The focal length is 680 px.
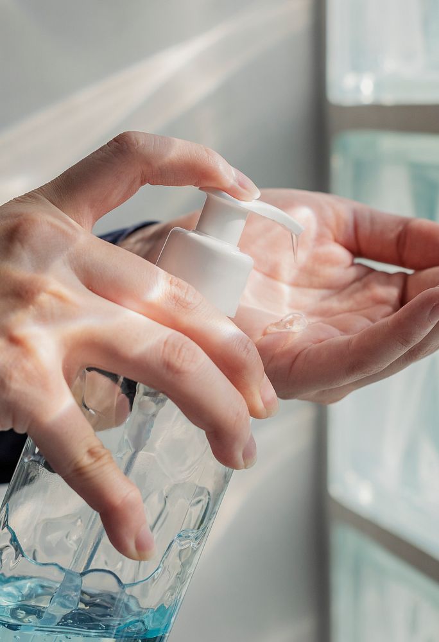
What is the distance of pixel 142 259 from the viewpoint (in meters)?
0.33

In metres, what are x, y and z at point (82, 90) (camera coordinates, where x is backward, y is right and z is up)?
(-0.72, -0.15, 0.24)

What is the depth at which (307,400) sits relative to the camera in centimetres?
49

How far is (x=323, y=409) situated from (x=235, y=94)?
40cm

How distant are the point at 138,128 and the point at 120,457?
47 centimetres

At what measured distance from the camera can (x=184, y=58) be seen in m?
0.75

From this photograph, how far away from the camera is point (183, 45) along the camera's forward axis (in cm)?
74

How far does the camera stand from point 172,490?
0.38 meters

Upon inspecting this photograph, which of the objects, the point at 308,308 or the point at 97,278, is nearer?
the point at 97,278

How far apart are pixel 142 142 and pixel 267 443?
1.84ft

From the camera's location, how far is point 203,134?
78 cm

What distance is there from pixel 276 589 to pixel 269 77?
2.09ft

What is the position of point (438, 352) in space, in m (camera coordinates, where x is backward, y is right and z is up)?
(-0.66, 0.21, -0.03)

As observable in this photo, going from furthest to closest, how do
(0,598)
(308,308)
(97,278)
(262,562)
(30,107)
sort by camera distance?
(262,562)
(30,107)
(308,308)
(0,598)
(97,278)

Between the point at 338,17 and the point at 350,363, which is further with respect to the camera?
the point at 338,17

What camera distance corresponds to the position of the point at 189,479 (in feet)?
1.26

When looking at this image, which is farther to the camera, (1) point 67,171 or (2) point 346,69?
(2) point 346,69

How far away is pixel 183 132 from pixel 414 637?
60 cm

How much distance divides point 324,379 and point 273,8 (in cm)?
53

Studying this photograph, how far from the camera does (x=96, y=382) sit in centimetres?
37

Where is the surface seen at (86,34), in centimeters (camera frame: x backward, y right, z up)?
(-71, -14, 30)

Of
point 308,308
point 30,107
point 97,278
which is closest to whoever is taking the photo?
point 97,278

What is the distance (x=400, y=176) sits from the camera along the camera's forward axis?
71cm
